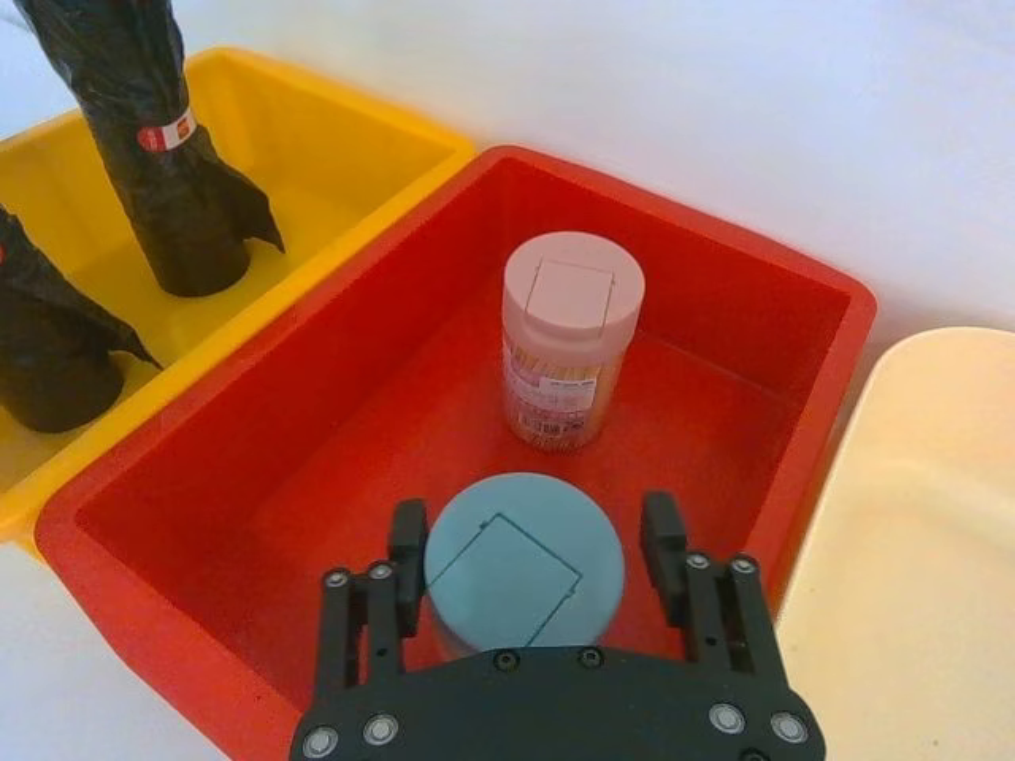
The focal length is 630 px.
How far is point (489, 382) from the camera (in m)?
0.286
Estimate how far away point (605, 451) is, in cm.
26.7
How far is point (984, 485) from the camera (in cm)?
25.4
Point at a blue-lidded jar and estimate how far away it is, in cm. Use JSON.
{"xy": [516, 588], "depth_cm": 15.3}
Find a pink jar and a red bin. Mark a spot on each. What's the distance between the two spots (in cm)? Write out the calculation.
Pink jar: at (571, 333), depth ≈ 20.6 cm
Red bin: at (722, 278), depth ≈ 26.4 cm
Gap in the image plane ≈ 7.5 cm
Depth gap = 26.4 − 20.6 = 5.8 cm
Distance = √(gap in the image plane² + depth gap²) = √(7.5² + 5.8²) = 9.5 cm
